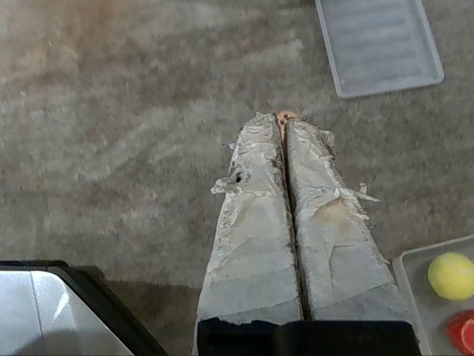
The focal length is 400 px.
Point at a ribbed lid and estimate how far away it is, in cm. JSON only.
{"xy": [375, 24], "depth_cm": 71.0}
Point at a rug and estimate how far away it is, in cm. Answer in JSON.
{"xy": [95, 146], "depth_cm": 68.9}
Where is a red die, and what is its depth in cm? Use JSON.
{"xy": [472, 333], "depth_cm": 53.0}
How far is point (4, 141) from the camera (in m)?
0.703
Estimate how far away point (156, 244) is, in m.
0.640
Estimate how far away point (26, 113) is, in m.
0.713
